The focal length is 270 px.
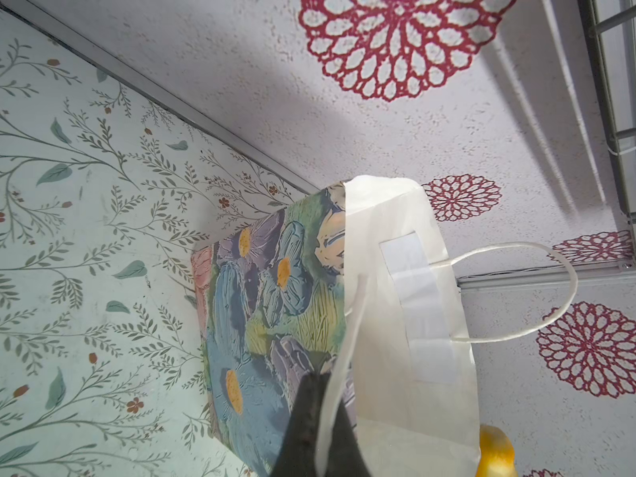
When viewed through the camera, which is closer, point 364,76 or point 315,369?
point 315,369

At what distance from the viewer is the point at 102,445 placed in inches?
10.39

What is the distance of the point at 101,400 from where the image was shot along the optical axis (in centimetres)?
27.0

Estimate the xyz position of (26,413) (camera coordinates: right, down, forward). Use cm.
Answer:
(-25.4, 14.4, 23.7)

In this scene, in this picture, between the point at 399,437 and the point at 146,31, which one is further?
the point at 146,31

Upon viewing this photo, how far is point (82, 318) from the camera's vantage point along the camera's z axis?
27.2 cm

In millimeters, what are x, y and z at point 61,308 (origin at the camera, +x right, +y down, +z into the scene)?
(-249, 64, 264)

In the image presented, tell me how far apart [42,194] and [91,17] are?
0.675 feet

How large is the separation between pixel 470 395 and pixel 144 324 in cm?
33.1

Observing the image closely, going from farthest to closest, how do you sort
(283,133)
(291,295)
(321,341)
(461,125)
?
(283,133)
(461,125)
(291,295)
(321,341)

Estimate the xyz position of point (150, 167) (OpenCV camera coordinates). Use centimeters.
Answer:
(-21.1, -8.4, 34.0)

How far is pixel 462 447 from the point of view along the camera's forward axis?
0.20 meters

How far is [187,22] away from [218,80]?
6.8 centimetres

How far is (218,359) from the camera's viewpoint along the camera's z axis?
0.28 meters

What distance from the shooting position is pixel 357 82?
1.127 ft

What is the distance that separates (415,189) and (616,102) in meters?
0.27

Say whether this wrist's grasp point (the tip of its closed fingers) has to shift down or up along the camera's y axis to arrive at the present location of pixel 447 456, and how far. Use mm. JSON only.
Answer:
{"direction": "down", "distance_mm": 107}

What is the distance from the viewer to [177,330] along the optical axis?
325 mm

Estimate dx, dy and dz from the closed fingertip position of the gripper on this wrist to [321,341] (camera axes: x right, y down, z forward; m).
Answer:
(0.000, 0.001, 0.046)

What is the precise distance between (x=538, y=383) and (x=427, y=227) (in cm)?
81.4

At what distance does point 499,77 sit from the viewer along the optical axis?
1.022ft

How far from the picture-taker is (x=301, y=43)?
308mm

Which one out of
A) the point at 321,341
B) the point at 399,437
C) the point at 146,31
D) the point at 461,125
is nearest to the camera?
the point at 321,341

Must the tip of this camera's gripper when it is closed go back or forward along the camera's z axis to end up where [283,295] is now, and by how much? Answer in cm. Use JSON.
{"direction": "forward", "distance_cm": 7.8}

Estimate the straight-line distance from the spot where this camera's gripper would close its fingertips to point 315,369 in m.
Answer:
0.05

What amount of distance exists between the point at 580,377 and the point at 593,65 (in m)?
0.75

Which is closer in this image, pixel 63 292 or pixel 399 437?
pixel 399 437
